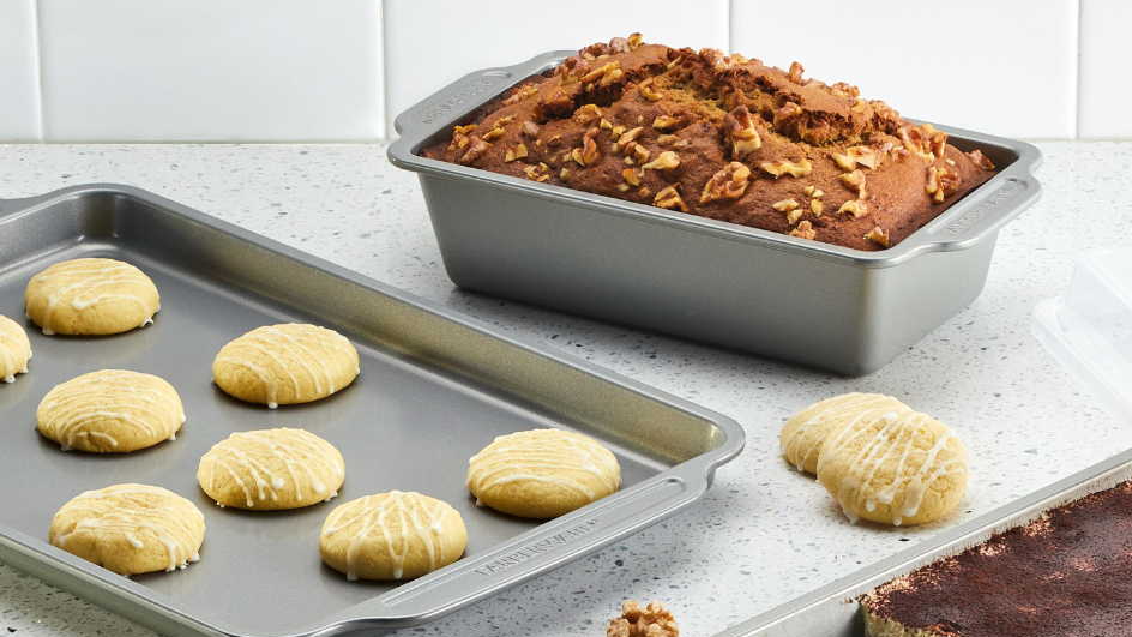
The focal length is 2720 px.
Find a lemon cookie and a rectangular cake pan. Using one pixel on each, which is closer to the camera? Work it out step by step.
Lemon cookie: at (541, 474), depth ~ 93.2 cm
Rectangular cake pan: at (704, 253), depth ~ 102.9 cm
Depths: 93.2 < 102.9
Answer: lemon cookie
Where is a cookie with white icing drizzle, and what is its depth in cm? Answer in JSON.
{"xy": [130, 529], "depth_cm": 89.1}
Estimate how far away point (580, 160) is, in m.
1.061
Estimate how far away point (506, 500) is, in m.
0.935
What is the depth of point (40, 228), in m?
1.164
